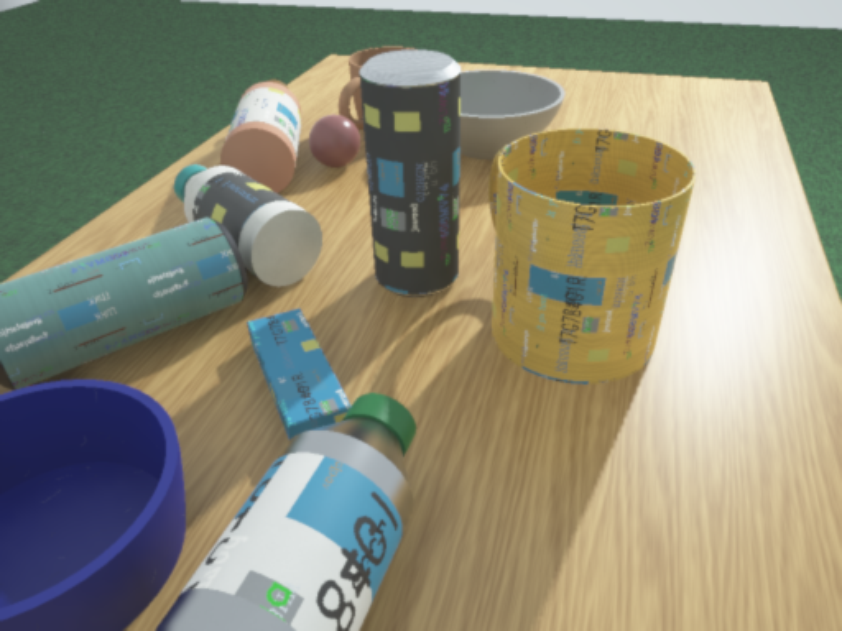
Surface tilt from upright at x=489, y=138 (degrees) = 33
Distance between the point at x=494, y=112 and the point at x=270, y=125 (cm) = 21.9
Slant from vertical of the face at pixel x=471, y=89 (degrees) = 27
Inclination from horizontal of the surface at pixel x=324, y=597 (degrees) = 49
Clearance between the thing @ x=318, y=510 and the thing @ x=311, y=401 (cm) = 1.9
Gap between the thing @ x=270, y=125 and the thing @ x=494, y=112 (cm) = 10.3
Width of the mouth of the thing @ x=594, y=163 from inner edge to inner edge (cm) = 9.0
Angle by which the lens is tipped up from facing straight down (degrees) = 54
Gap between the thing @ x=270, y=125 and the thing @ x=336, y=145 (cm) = 0.8
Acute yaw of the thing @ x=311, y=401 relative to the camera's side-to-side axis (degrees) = 66
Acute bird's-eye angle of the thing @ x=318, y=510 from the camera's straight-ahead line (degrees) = 22
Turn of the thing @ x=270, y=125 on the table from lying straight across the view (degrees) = 85
